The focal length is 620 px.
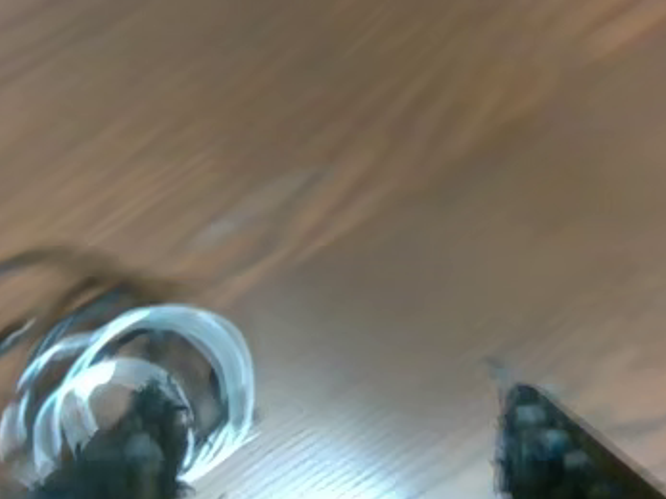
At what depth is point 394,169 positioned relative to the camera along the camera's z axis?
0.392 meters

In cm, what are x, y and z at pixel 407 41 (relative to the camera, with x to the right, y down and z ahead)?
(4.8, -13.3, 39.2)

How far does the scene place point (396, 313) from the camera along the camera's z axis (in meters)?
0.392

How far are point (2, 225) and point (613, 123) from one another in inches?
15.38

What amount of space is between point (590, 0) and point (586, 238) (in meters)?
0.155

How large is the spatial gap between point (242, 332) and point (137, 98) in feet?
0.526

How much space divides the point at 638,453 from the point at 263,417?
23.7 cm

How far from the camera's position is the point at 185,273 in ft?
1.267

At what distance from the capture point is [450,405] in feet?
1.293

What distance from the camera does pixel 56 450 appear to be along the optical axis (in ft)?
1.257

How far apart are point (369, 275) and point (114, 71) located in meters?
0.204

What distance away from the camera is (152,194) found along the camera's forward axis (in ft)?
1.263

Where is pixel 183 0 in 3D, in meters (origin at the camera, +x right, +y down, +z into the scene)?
(-0.095, -0.157, 0.385)

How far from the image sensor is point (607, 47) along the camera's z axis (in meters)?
0.398

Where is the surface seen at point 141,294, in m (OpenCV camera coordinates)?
(-0.118, 0.028, 0.385)

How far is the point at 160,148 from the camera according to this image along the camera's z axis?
385 millimetres

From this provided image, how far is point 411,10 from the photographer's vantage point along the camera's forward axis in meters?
0.392

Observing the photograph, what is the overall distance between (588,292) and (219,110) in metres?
0.260
